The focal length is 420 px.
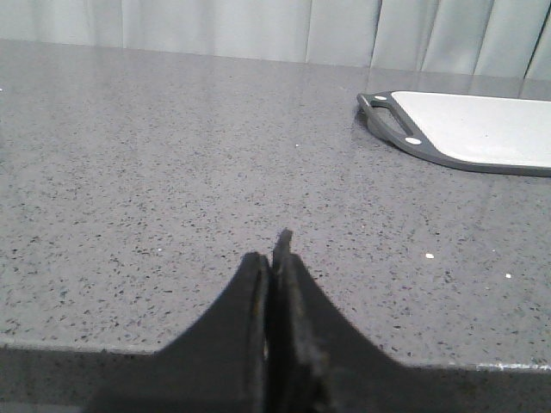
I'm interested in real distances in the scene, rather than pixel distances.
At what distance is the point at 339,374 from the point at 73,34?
80.7 cm

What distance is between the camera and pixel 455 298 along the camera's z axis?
0.221 meters

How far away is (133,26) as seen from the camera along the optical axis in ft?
2.360

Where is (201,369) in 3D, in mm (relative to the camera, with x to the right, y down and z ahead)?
(-11, 27, 63)

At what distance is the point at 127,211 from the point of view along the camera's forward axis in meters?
0.273

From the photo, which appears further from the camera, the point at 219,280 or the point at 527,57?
the point at 527,57

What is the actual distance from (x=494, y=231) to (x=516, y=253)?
0.95 inches

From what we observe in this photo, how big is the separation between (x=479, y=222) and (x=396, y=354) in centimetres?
14.2

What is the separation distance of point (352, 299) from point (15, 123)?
1.151ft

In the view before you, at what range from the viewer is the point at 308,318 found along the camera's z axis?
3.23 inches

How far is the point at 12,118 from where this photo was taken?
0.404 m

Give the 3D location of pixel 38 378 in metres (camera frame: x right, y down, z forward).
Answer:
(-0.100, 0.080, 0.178)

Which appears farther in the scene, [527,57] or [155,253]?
[527,57]

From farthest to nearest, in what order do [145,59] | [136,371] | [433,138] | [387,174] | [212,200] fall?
[145,59], [433,138], [387,174], [212,200], [136,371]

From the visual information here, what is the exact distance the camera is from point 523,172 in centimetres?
36.9

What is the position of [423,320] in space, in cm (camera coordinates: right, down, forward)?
(7.1, 6.4, 20.5)

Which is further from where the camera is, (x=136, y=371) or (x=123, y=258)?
(x=123, y=258)

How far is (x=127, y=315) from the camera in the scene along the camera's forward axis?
0.194m

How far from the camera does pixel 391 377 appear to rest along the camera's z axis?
0.210 ft

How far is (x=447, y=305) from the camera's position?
216 millimetres

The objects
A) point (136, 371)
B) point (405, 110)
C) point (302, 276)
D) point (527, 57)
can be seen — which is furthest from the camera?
point (527, 57)

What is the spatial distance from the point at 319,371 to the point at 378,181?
28.8 centimetres

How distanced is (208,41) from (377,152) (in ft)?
1.495
